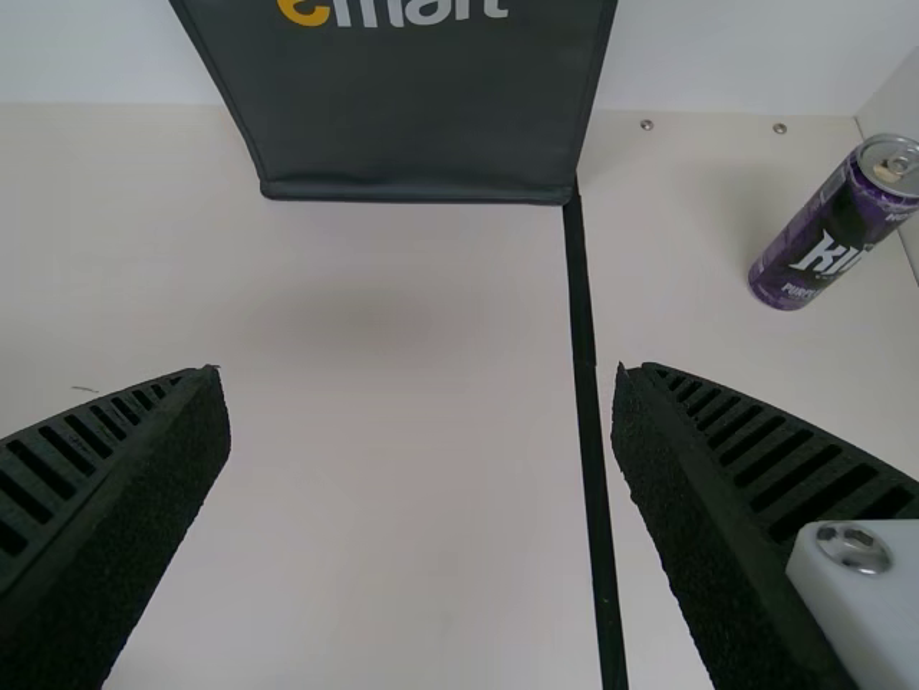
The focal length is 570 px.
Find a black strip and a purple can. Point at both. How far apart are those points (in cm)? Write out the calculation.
Black strip: at (586, 375), depth ≈ 46.5 cm
Purple can: at (840, 223), depth ≈ 39.3 cm
Difference across the image ≈ 19.8 cm
Depth difference = 46.5 - 39.3 = 7.2 cm
Straight-line distance = √(difference across the image² + depth difference²) = √(19.8² + 7.2²) = 21.1 cm
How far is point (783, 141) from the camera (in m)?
0.580
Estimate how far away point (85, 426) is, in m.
0.088
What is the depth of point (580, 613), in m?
0.390
